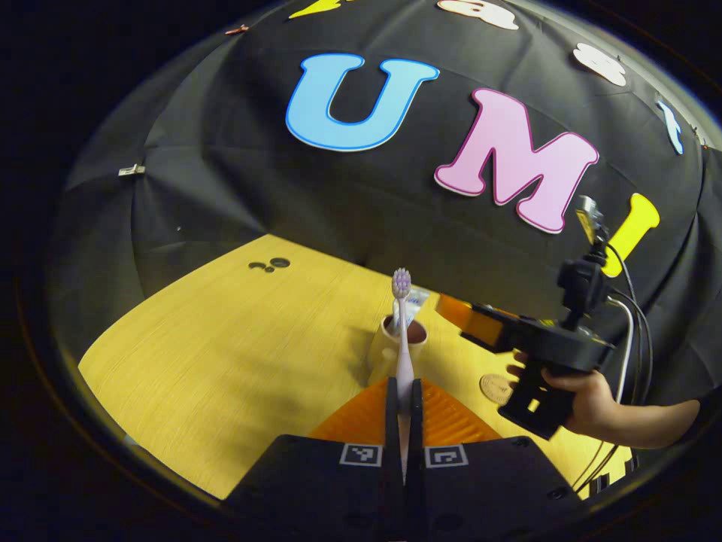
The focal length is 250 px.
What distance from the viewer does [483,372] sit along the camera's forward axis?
396mm

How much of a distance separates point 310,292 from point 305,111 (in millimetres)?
479

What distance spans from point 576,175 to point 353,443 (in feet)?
2.21

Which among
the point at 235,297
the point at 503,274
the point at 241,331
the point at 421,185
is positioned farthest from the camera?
the point at 503,274

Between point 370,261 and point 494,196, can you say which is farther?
point 370,261

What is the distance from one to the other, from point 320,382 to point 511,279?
567 mm

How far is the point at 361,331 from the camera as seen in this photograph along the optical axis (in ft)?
1.47

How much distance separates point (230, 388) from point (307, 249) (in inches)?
20.74

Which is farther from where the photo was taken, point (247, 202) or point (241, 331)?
point (247, 202)

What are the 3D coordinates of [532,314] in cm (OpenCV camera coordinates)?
(54.5, 15.9, 61.8)

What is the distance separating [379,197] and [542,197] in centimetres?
39.7

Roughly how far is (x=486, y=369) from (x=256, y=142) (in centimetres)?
82.1

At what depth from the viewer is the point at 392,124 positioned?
1.406 feet

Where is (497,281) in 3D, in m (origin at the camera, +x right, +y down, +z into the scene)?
(0.376, 0.031, 0.589)

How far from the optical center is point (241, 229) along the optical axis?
26.17 inches

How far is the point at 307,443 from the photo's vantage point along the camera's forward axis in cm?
6.8

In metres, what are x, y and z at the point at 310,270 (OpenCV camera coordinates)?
(-0.129, -0.001, 0.610)

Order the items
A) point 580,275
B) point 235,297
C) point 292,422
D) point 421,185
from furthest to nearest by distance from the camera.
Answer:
1. point 421,185
2. point 235,297
3. point 292,422
4. point 580,275

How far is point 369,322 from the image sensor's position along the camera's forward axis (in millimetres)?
480

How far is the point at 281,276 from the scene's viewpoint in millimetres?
548

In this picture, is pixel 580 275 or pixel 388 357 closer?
pixel 580 275

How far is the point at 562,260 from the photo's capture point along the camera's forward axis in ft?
1.61

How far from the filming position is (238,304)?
0.42 m
